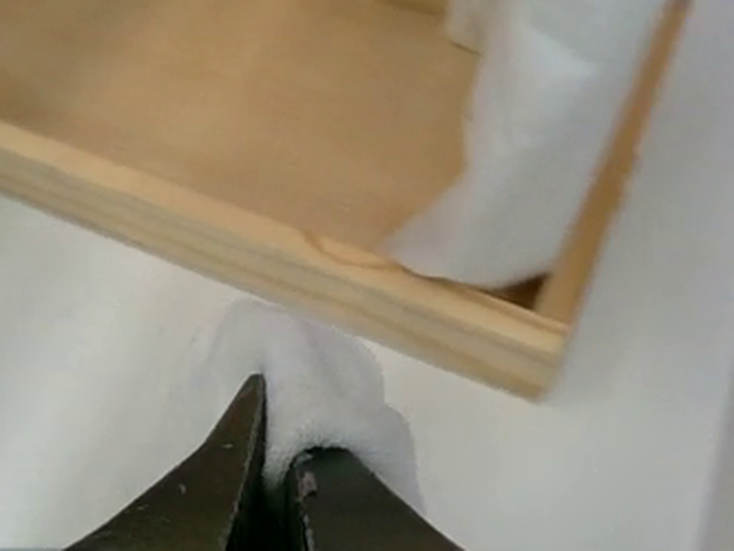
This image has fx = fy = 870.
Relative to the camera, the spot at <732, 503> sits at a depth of 39 cm.
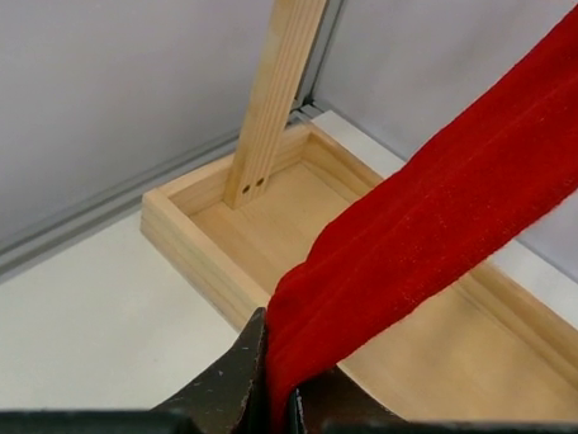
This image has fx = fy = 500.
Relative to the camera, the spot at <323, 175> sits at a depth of 59 cm.
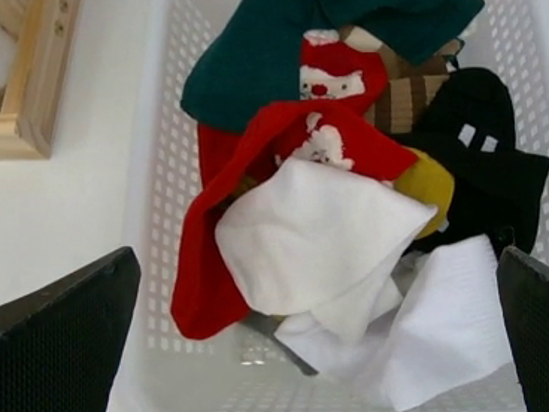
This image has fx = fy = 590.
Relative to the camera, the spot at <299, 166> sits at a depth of 35 cm.
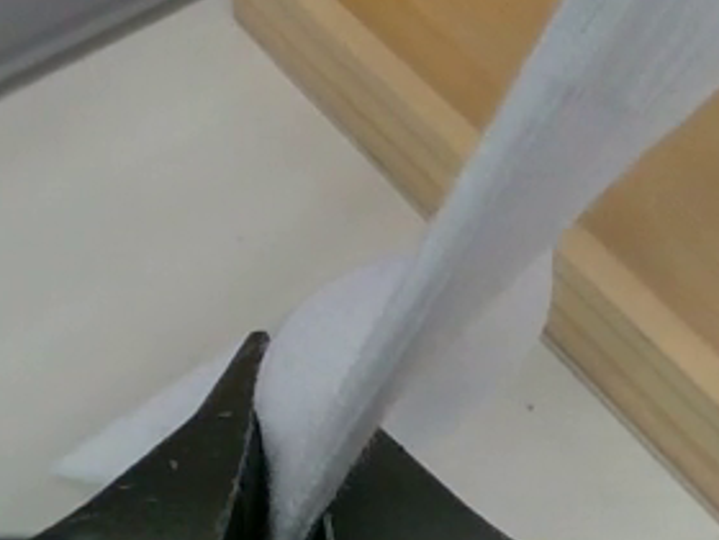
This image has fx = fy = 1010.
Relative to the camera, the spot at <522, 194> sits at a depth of 9 cm.
